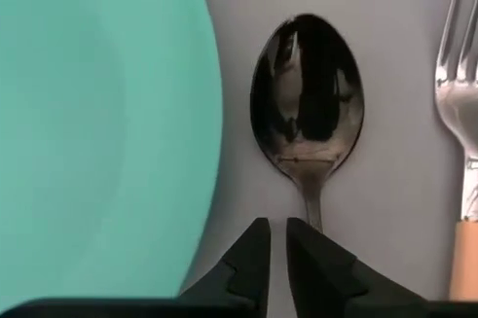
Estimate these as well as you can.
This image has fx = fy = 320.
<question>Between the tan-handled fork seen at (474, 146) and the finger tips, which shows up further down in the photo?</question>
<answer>In the photo, the finger tips appear further down.</answer>
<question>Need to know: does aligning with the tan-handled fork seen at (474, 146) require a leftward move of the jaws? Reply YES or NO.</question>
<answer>NO</answer>
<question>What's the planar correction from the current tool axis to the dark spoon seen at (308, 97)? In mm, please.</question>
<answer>Move the gripper 9 mm to the right and 42 mm up.</answer>
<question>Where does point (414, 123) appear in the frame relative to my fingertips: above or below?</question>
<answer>Point (414, 123) appears above the fingertips in the frame.</answer>
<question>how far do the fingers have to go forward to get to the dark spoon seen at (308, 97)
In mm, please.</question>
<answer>Estimated 11 mm.</answer>
